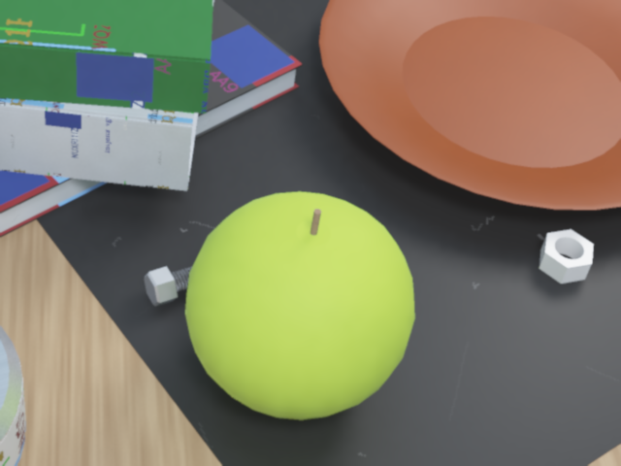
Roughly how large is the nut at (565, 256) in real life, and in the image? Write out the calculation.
Physical size ≈ 2.1 cm
Edge pixels: (540, 253), (591, 259)
Size in the image = √((591 − 540)² + (259 − 253)²) = 51 px
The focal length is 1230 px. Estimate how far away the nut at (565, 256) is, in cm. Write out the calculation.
Distance = focal length × physical size ÷ size in the image = 1230 × 2.1 ÷ 51 = 50.6 cm
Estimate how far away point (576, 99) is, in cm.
58.3
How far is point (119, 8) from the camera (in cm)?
47.0
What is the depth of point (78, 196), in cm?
50.3
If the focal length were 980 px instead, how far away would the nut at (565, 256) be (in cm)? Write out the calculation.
Distance = focal length × physical size ÷ size in the image = 980 × 2.1 ÷ 51 = 40.4 cm
